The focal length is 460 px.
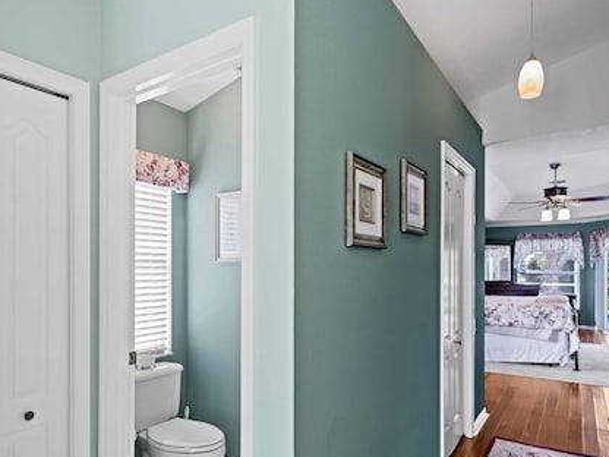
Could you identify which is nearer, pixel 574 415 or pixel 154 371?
pixel 154 371

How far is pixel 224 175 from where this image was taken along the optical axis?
3.14 metres

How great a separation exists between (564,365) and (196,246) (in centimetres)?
564

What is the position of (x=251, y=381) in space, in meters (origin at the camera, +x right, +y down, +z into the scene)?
(-0.18, 0.51, 1.50)

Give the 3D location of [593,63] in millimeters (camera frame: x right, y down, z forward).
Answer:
(2166, -1221, 3682)

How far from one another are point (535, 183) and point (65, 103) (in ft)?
25.1

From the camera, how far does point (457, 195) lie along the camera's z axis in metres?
3.58

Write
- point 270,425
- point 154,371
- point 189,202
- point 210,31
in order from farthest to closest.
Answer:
point 189,202
point 154,371
point 210,31
point 270,425

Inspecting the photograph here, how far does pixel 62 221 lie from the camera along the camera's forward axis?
6.26ft

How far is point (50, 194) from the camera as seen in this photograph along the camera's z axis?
1877mm

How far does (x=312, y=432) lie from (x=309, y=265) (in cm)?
56

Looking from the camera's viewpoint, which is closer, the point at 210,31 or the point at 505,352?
the point at 210,31

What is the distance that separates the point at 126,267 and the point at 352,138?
3.64ft

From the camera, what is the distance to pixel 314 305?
154cm

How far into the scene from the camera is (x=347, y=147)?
1802mm

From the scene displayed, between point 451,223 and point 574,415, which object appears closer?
point 451,223

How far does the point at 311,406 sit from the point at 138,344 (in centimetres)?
183

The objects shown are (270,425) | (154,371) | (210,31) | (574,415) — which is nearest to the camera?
(270,425)

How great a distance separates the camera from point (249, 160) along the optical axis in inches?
61.0

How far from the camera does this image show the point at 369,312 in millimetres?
1949

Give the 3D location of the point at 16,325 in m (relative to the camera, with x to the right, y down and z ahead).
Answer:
(-1.11, 0.38, 1.73)

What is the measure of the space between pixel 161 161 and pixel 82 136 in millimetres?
1076

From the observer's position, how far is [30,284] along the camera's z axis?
1785 millimetres
